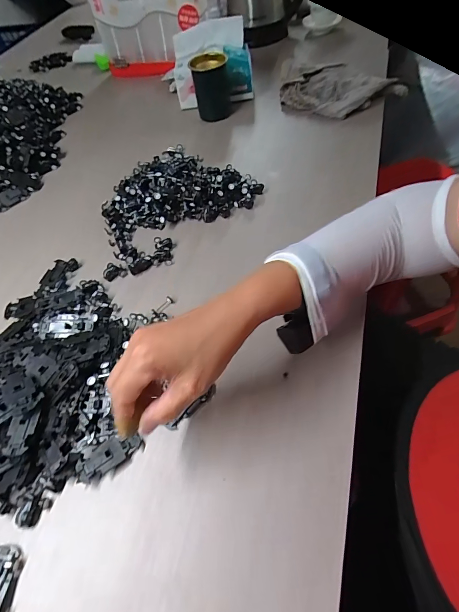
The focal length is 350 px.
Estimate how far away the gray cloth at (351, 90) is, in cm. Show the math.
Endpoints: (285, 74), (406, 93)
True size ≈ 23.9 cm
Apparent size = √((406 − 285)² + (93 − 74)²) = 122 px
Distance from the camera = focal length × true size / apparent size = 350 × 23.9 / 122 = 68.6 cm
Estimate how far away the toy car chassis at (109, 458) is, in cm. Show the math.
Endpoints: (77, 481), (143, 440)
True size ≈ 7.9 cm
Apparent size = √((143 − 77)² + (481 − 440)²) = 78 px
Distance from the camera = focal length × true size / apparent size = 350 × 7.9 / 78 = 35.4 cm
